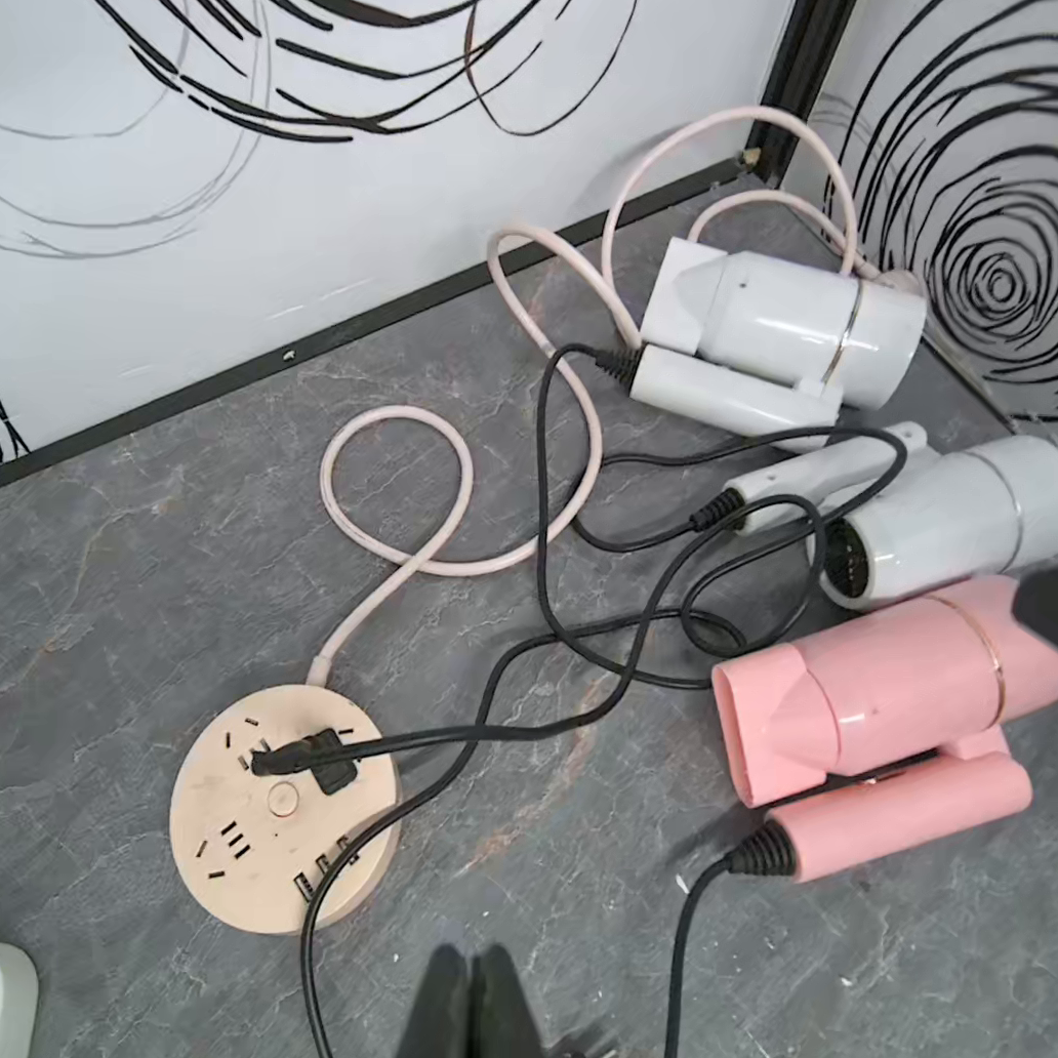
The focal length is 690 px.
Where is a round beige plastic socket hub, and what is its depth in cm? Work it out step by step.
Location: (263, 833)
Endpoints: (195, 741), (338, 851)
Span in pixels = √((338 − 195)² + (851 − 741)²) = 180 px
Real span ≈ 8.9 cm
Depth = focal length × real span ÷ span in pixels = 690 × 8.9 ÷ 180 = 34.1 cm
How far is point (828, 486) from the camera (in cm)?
39.7
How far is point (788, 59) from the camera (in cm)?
52.2
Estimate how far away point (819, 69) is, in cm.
52.1
